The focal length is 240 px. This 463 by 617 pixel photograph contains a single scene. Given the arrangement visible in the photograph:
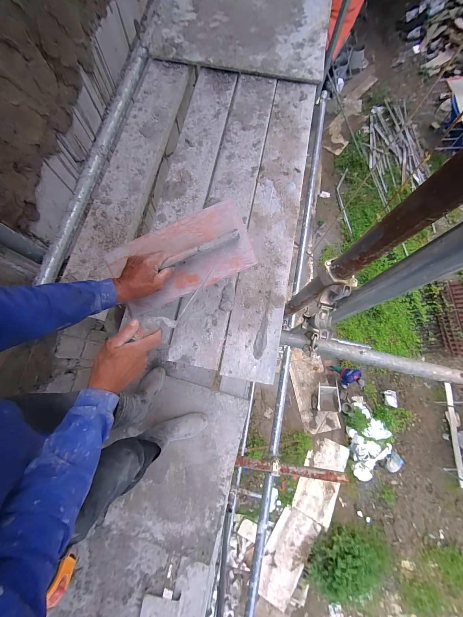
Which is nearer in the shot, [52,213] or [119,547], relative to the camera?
[52,213]

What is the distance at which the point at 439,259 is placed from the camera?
0.283 meters

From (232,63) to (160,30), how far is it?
0.894ft

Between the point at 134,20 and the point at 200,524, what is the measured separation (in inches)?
82.85

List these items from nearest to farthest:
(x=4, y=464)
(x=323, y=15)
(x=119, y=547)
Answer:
(x=4, y=464), (x=323, y=15), (x=119, y=547)

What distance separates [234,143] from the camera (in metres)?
0.798

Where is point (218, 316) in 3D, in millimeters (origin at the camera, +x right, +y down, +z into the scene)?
(-38, 23, 690)

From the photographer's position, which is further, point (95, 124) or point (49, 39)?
point (95, 124)

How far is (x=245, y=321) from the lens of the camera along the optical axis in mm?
692

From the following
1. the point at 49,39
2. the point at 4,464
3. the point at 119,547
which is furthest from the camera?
the point at 119,547

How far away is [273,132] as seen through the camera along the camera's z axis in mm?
818

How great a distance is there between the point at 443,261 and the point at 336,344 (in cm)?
47.0

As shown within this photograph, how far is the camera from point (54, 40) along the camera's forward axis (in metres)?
0.747

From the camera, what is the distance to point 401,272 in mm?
337

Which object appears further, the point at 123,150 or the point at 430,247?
the point at 123,150

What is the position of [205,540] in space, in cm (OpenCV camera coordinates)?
(-10.7, 96.0, 99.6)

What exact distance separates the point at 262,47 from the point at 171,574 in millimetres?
2027

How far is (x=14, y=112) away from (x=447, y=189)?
1062 millimetres

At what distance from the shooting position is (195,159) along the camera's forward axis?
2.600ft

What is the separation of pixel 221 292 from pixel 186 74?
0.751m

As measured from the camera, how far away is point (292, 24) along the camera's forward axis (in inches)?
33.81

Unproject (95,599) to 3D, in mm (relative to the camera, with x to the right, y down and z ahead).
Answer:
(-544, 1162, 962)

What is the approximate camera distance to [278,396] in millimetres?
1267
